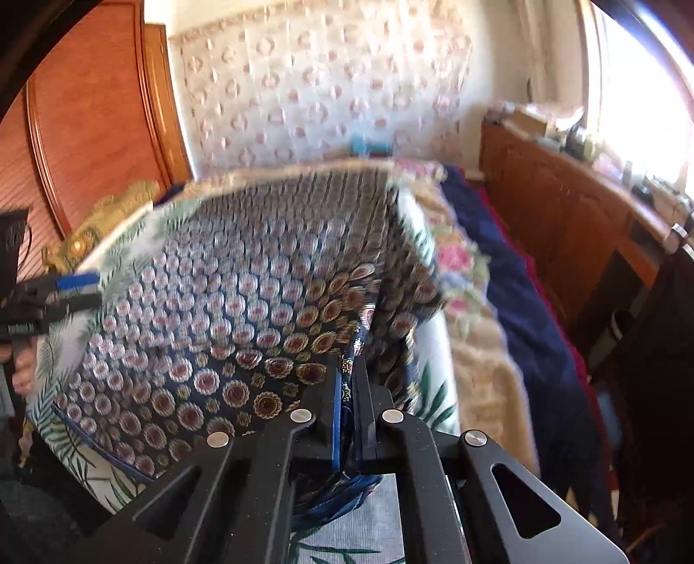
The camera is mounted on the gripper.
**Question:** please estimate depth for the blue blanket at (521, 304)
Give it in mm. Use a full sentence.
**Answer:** The blue blanket at (521, 304) is at a depth of 529 mm.

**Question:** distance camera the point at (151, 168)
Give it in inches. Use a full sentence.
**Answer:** The camera is separated from the point at (151, 168) by 37.6 in.

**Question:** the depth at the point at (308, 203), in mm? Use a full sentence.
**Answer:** The point at (308, 203) is at a depth of 290 mm.

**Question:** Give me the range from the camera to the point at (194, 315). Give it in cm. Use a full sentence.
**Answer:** From where the picture was taken, the point at (194, 315) is about 20.0 cm away.

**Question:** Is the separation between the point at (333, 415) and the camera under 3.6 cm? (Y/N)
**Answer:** N

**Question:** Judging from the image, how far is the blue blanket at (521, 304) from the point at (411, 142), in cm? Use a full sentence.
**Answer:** The blue blanket at (521, 304) and the point at (411, 142) are 163.0 cm apart.

